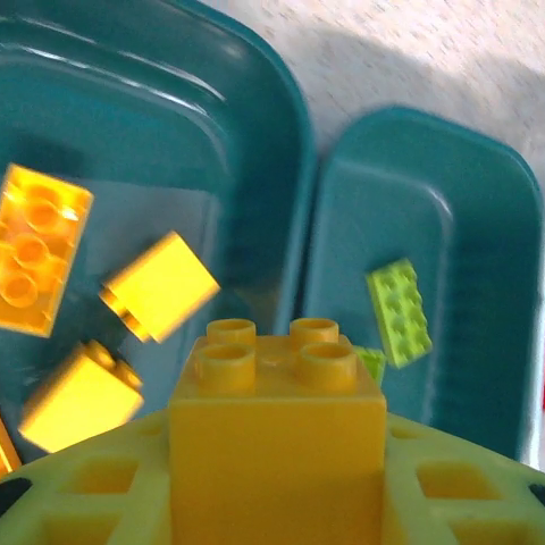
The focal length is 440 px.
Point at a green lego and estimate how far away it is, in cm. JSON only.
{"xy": [393, 283], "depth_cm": 28.2}
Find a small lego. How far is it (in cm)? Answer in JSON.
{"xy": [91, 396], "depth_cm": 18.4}
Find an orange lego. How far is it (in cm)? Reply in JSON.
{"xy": [23, 267], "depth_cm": 18.1}
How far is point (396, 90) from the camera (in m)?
0.29
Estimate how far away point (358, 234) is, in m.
0.28
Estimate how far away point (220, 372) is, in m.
0.06
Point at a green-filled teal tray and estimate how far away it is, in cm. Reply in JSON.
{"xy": [416, 187], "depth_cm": 29.9}
